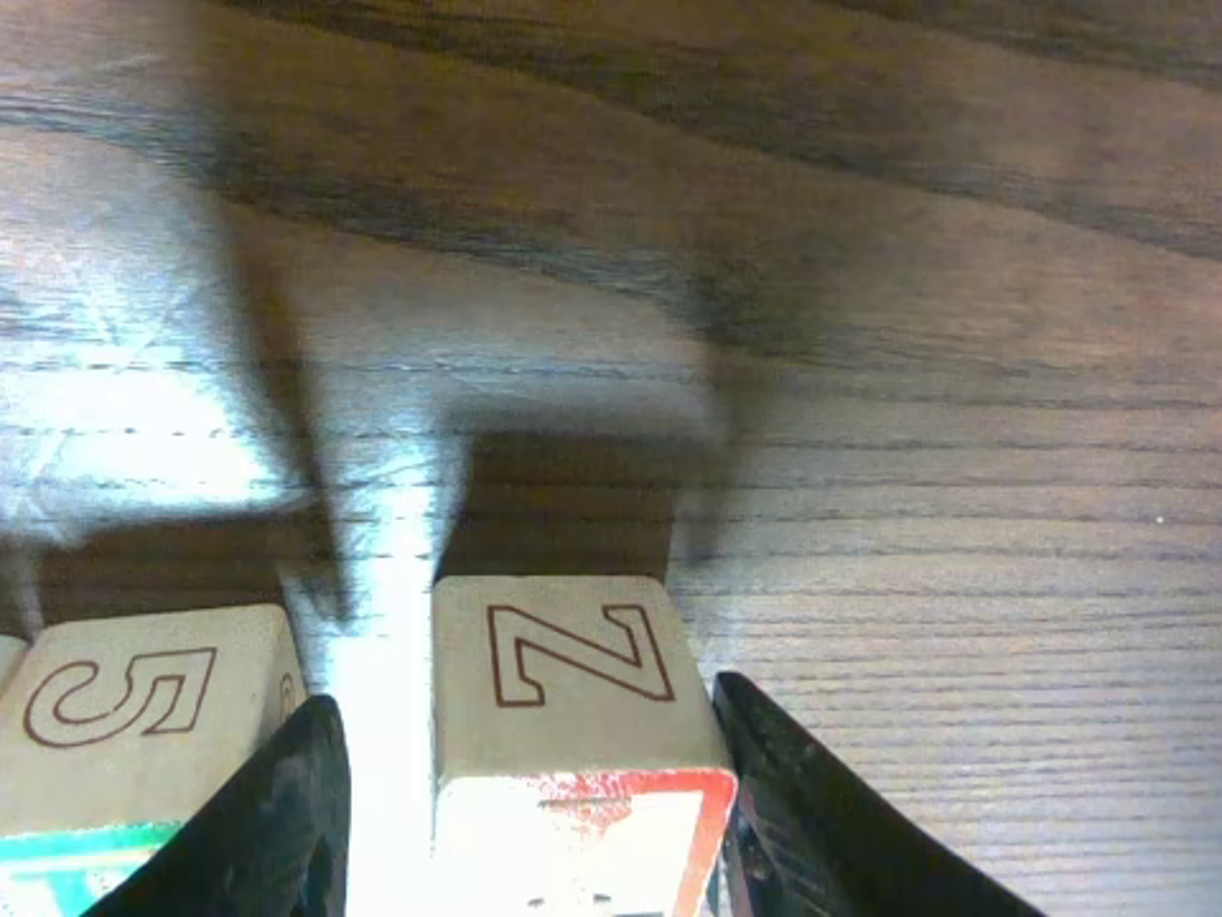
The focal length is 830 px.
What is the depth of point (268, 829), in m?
0.068
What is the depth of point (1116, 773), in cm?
13.6
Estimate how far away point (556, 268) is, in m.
0.085
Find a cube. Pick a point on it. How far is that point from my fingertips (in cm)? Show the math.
Where the fingertips would meet: at (504, 757), depth ~ 9.5 cm
Cube: at (584, 778), depth ~ 8.1 cm
Ahead = object depth - fingertip depth = 8.1 - 9.5 = -1.4 cm
Right of the fingertips ~ 0.8 cm
Down from the fingertips ~ -0.3 cm
Distance = sqrt(ahead**2 + right**2 + down**2) = sqrt((-1.4)**2 + 0.8**2 + (-0.3)**2) = 1.6 cm
